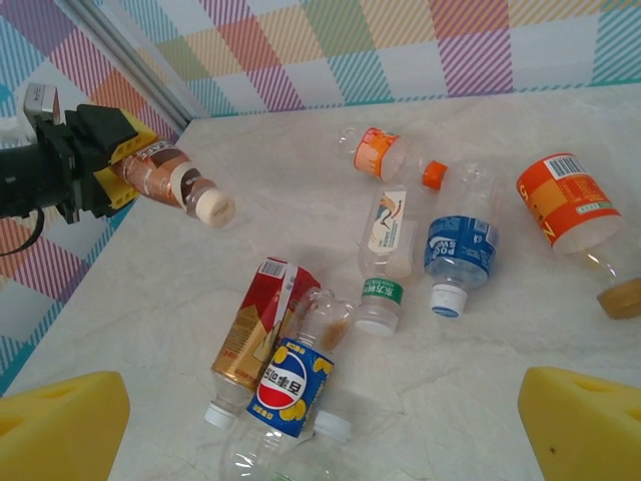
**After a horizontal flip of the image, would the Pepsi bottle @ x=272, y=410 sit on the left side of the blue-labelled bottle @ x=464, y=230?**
no

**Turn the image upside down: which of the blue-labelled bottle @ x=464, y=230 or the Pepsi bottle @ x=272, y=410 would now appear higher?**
the Pepsi bottle

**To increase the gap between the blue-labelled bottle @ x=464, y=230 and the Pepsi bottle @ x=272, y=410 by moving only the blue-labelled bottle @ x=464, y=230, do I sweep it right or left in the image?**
right

